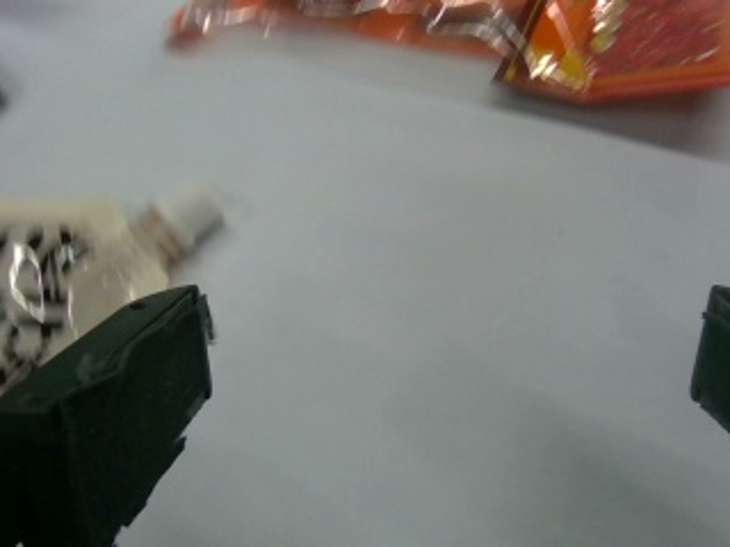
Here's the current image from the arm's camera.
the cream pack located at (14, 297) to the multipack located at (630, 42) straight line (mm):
229
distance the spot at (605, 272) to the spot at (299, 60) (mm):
165
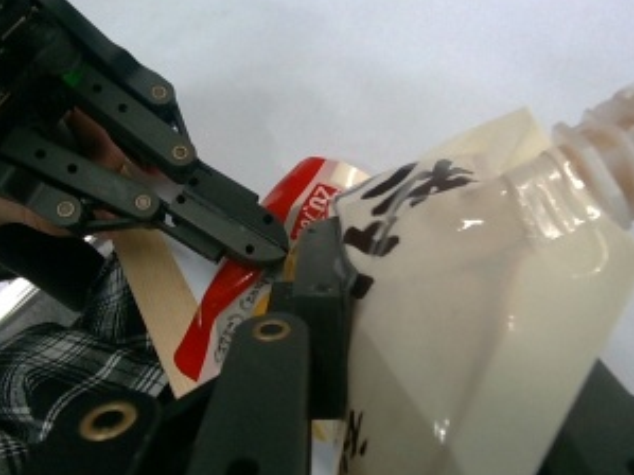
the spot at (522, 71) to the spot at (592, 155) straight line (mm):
116
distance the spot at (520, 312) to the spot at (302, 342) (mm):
32
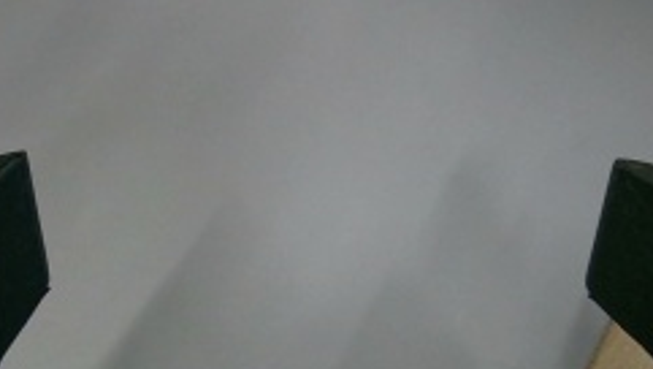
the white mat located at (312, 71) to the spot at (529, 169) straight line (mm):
58
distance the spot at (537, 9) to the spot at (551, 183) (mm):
53
